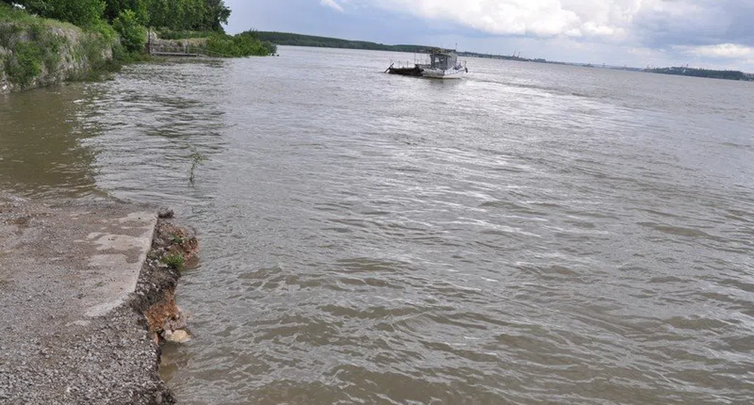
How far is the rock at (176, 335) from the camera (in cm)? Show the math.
Edges: (162, 335), (190, 335)
Actual span ≈ 30.4 cm
Apparent span = 190 - 162 = 28 px
Focal length ≈ 550 px
Depth = focal length · actual span / apparent span = 550 · 30.4 / 28 = 597.1 cm
